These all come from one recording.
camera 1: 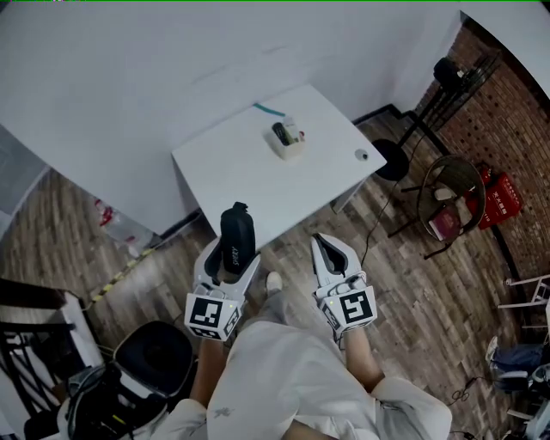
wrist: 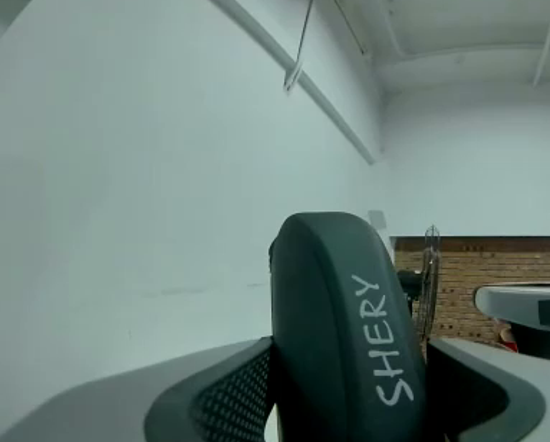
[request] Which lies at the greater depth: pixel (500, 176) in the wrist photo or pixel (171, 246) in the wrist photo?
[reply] Pixel (500, 176) in the wrist photo.
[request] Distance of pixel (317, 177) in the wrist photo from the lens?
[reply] 48.2 inches.
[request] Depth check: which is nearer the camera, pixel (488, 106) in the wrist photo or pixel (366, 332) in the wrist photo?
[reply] Pixel (366, 332) in the wrist photo.
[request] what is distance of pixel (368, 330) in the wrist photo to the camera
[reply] 3.2 inches.
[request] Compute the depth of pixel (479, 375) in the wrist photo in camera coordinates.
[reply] 1.8 inches.
